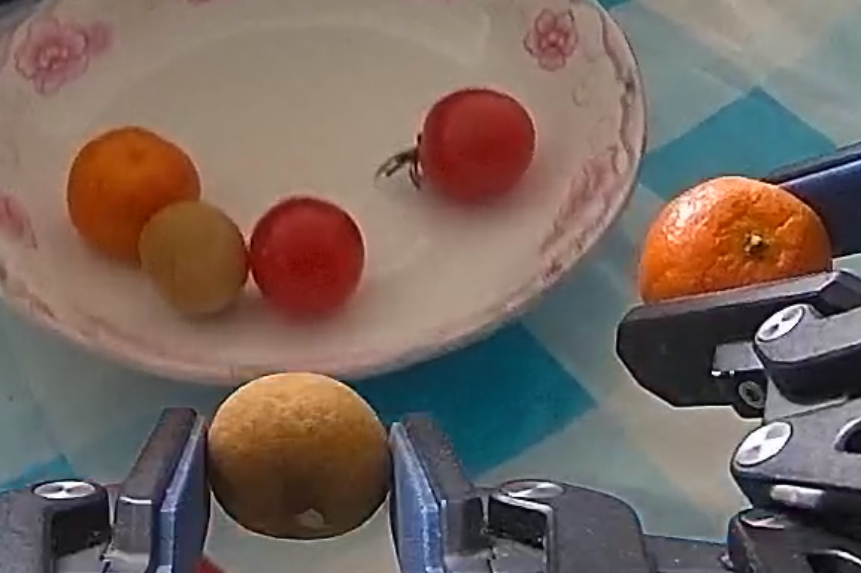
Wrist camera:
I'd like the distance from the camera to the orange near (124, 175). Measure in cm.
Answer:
Roughly 26.5 cm.
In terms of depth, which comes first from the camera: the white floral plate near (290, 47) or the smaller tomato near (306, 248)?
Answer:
The smaller tomato.
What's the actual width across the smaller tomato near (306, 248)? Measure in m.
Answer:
Roughly 0.026 m.
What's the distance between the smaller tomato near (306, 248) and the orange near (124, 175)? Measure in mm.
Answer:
Roughly 49 mm.
